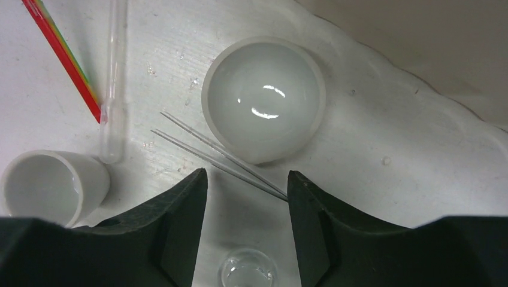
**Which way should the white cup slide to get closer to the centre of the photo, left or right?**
right

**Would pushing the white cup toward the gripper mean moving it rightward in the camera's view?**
yes

